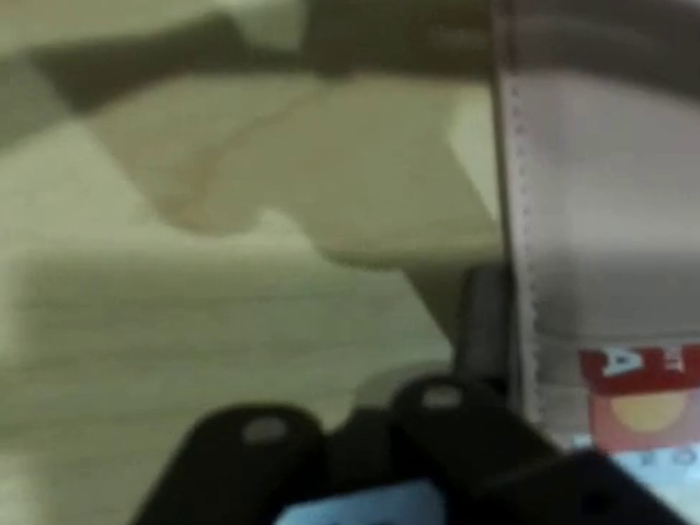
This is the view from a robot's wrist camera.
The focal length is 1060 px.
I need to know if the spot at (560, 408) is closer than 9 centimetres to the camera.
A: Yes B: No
B
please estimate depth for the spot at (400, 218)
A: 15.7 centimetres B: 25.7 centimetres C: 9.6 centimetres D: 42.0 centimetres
A
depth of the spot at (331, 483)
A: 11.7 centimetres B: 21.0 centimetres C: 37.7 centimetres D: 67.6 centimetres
A
